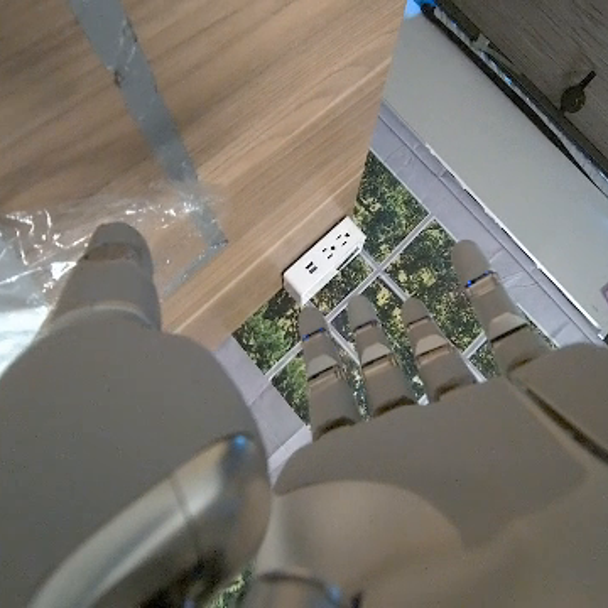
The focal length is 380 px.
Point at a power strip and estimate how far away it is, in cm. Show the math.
Location: (306, 277)
Edges: (289, 293), (358, 229)
Span in the image = √((358 − 289)² + (293 − 229)²) = 94 px
True span ≈ 14.3 cm
Depth = focal length × true span ÷ span in the image = 380 × 14.3 ÷ 94 = 57.8 cm
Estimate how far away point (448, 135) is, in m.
1.542
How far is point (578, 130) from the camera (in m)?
1.454
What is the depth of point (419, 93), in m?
1.570
